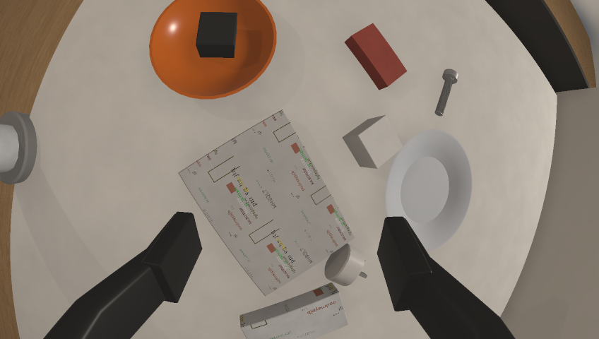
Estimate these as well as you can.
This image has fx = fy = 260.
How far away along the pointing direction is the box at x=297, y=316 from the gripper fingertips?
6.4 cm from the fingertips.
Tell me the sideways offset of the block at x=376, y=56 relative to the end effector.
8.9 cm right, more or less.
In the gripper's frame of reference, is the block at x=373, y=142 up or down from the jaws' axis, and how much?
Moving 0.6 cm up aligns it.
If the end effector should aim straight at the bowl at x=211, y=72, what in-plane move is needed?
Shift 8.7 cm left and 7.4 cm up.
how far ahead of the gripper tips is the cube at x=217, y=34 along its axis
About 13.5 cm along the axis.
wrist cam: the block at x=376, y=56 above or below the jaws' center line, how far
Jog 9.1 cm up.
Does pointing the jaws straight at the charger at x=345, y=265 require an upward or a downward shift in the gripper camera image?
Move the hand down.
